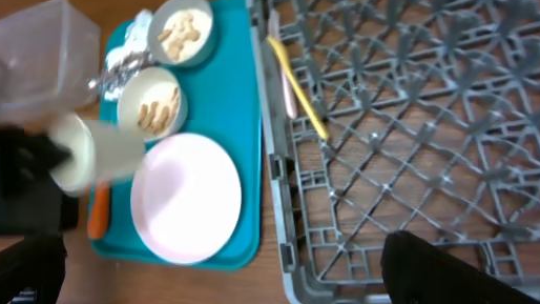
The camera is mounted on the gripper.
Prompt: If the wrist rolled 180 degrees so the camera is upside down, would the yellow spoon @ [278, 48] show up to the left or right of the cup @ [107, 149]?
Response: left

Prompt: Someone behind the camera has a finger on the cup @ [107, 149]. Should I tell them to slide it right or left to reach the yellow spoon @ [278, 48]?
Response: right

